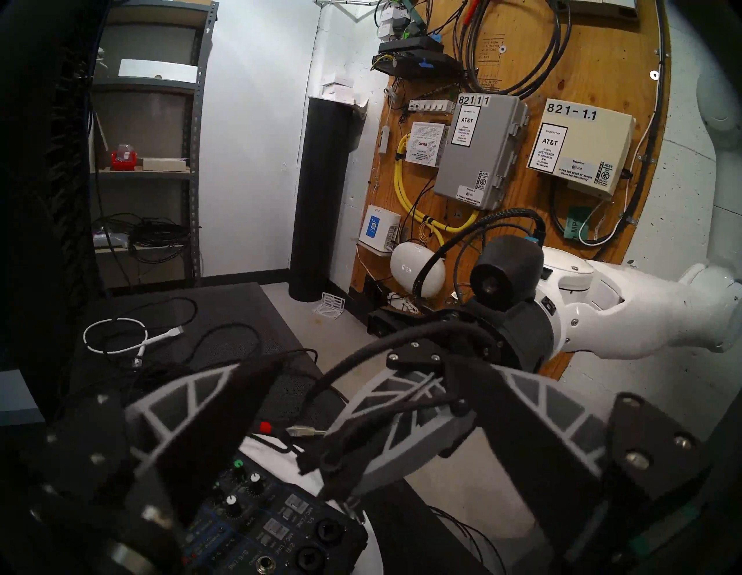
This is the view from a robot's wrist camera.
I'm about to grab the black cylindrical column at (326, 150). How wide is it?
Roughly 10.3 inches.
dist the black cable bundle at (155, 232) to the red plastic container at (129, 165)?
Roughly 13.9 inches.
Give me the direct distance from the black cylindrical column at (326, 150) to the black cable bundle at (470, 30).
Roughly 34.9 inches.
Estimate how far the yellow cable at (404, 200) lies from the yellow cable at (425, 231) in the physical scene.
Roughly 7.3 inches.
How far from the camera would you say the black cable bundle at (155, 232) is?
Roughly 48.8 inches.
